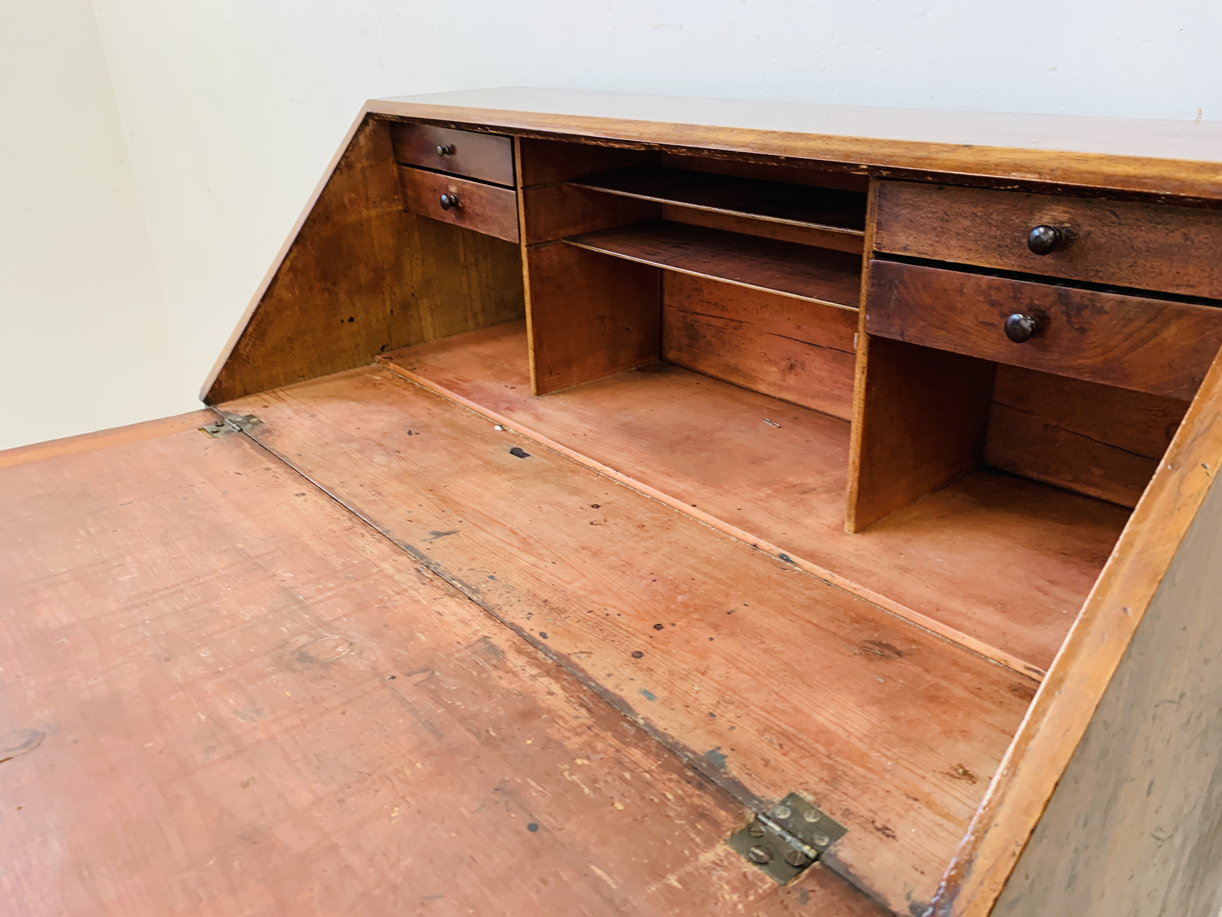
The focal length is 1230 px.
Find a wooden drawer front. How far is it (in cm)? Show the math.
Position in the image: (455, 152)
Edge pixels: (391, 137), (512, 164)
Span in pixels = sqrt((512 - 391)^2 + (164 - 137)^2) = 124 px
Physical span ≈ 18.0 cm
Depth = focal length * physical span / span in pixels = 1230 * 18.0 / 124 = 178.5 cm
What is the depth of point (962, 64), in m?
1.495
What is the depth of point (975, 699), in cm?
116.6
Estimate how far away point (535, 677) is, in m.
1.212
